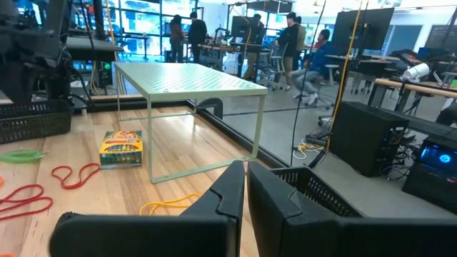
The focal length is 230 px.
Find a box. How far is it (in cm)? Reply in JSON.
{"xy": [121, 149], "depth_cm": 43.0}
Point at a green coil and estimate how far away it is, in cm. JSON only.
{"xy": [23, 156], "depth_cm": 41.4}
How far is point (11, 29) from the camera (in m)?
0.403
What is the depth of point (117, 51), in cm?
109.9
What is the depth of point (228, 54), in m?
3.988
